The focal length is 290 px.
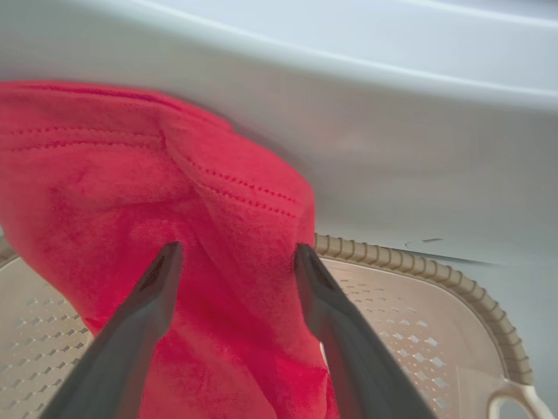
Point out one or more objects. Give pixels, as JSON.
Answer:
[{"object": "cloth", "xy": [132, 192]}]

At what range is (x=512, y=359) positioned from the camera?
14.5 cm

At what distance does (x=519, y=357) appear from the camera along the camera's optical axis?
0.469ft

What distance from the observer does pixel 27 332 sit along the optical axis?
14.2 centimetres

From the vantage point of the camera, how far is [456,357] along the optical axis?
17.0 centimetres

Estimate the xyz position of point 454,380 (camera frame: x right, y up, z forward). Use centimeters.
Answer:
(10.4, -10.2, 17.2)

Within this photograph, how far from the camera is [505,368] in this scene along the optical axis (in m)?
0.148

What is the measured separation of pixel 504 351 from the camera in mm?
147

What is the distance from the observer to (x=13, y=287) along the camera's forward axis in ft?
0.386

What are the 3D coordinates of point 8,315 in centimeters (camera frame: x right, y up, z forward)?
(-13.9, -5.5, 12.4)

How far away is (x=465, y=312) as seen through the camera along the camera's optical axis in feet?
0.498
